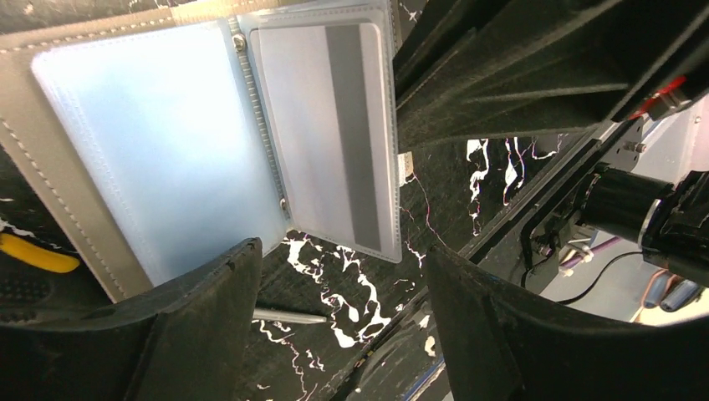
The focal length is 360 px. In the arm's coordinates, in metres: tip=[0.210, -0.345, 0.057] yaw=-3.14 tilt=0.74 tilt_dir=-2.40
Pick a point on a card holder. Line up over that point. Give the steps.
Card holder: pixel (225, 114)
Where the gripper would land: (336, 242)
Error right in the image ~ -0.034 m
Error up in the image ~ 0.053 m
Image right, in the arm's axes = (cos(yaw), sin(yaw)) = (cos(-3.14), sin(-3.14)) = (-1.000, -0.002)
Image up, in the arm's axes = (-sin(yaw), cos(yaw)) = (0.002, -1.000)
Move = error right * image right + error up * image up = -0.034 * (-1.000, -0.002) + 0.053 * (0.002, -1.000) = (0.034, -0.053) m
Target = tip + move = (0.210, -0.345) + (0.034, -0.053) = (0.244, -0.398) m
Length of the move = sqrt(0.034**2 + (-0.053)**2) = 0.063 m
Lined up to begin with (within 0.02 m)? 0.063 >= 0.02, so no
